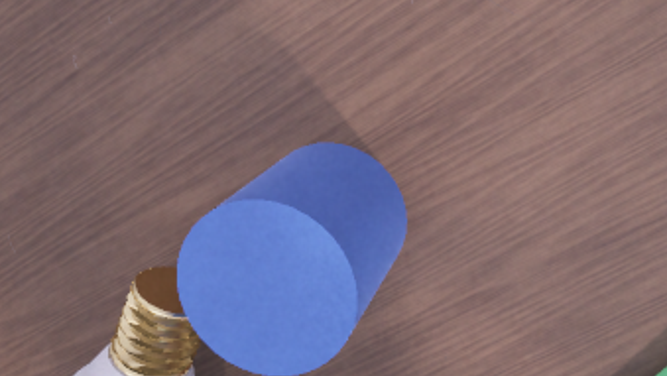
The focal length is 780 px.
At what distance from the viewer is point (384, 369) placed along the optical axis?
264mm

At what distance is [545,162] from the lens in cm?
22.5

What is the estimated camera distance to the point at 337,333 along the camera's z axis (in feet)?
0.659

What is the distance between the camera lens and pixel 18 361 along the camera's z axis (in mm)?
311

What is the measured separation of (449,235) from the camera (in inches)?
9.51

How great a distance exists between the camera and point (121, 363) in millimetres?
250
